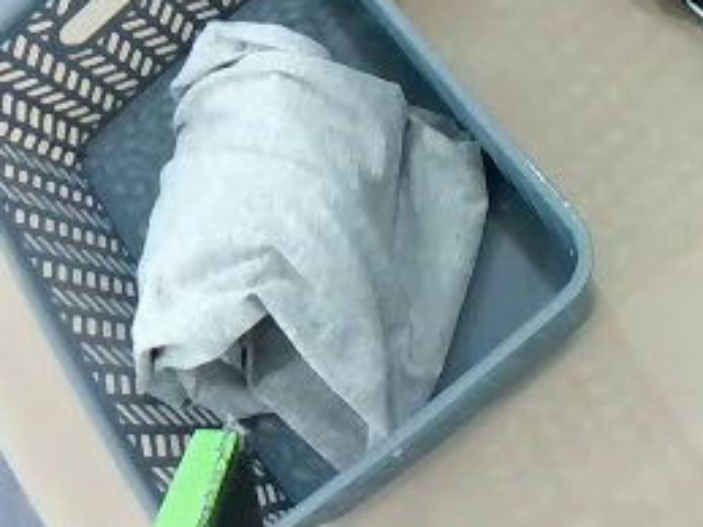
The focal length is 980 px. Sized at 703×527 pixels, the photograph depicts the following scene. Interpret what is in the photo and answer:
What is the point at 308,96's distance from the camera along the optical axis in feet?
1.52

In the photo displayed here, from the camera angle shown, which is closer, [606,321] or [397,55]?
[606,321]

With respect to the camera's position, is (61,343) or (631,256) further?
(631,256)

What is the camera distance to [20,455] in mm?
598

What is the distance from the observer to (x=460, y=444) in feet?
1.67

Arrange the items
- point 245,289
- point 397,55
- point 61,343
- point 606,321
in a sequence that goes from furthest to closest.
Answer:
point 397,55 > point 606,321 > point 61,343 > point 245,289

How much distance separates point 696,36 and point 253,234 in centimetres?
26.2

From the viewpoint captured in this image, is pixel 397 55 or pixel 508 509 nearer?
pixel 508 509

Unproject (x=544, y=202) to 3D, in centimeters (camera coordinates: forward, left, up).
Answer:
(39.1, -7.8, 2.4)

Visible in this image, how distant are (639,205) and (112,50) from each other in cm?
31.4

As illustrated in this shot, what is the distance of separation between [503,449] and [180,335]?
0.599 feet

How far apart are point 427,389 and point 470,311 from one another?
48mm

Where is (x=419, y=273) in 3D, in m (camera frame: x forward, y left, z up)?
(0.495, -0.034, -0.005)

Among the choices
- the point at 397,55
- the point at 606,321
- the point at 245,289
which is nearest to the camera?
the point at 245,289

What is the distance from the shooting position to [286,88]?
0.46m

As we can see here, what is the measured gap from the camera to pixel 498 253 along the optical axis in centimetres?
51.2

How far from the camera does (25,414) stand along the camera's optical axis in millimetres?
602

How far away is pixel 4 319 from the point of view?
0.62 m

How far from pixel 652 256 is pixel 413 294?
124mm

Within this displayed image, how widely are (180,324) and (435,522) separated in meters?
0.18

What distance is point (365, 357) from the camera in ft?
1.44

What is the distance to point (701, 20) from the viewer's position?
19.44 inches

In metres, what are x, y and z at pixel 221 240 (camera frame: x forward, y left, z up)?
(0.432, 0.058, 0.009)
